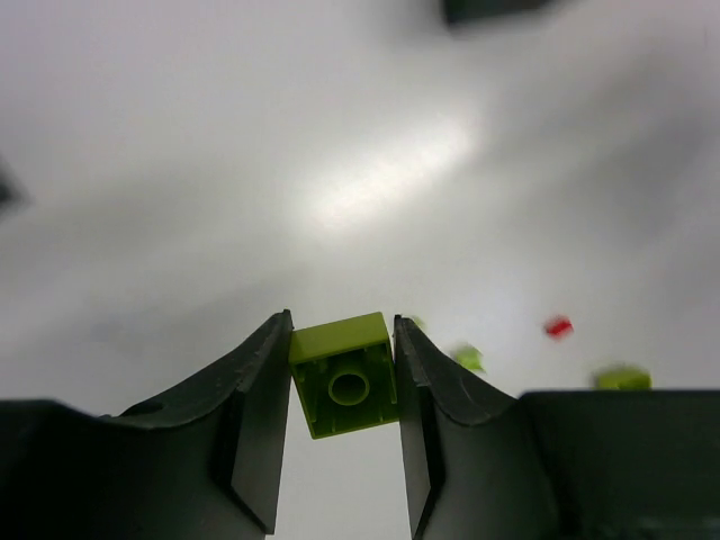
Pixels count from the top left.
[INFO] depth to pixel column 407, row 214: 29.3 centimeters
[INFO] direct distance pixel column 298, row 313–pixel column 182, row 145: 12.2 centimeters
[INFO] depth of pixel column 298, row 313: 28.6 centimeters
